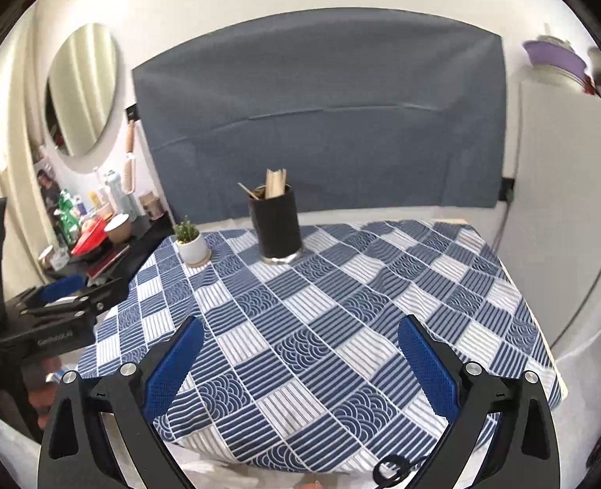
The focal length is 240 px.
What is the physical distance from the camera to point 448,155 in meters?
0.594

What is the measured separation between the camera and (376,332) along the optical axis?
14.92 inches

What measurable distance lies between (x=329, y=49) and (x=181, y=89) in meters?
0.441

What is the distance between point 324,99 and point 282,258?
0.431 m

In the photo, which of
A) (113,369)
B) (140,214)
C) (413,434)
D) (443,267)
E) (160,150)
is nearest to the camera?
(413,434)

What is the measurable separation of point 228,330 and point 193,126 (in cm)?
58.6

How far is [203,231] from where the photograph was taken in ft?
2.732

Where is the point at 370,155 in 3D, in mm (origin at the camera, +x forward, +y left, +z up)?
(632, -198, 250)

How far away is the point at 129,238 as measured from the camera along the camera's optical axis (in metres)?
0.659

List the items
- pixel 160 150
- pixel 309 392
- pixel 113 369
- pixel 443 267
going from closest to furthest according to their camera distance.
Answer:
1. pixel 309 392
2. pixel 113 369
3. pixel 443 267
4. pixel 160 150

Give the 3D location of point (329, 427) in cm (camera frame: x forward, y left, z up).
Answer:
(25.5, -4.0, -24.6)

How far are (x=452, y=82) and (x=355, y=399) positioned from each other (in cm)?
78.6

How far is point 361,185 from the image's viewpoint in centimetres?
68.5

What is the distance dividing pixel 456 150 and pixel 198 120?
77.8cm

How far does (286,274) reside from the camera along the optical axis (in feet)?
1.764

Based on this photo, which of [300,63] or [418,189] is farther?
[418,189]

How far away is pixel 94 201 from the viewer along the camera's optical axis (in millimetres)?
713

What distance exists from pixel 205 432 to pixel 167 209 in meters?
0.767

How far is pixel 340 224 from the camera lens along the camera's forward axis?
0.685 metres

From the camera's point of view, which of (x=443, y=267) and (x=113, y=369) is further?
(x=443, y=267)

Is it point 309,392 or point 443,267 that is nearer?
point 309,392

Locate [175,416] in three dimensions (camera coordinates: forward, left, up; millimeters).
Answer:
(271, 196, -270)

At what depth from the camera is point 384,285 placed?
1.528 ft
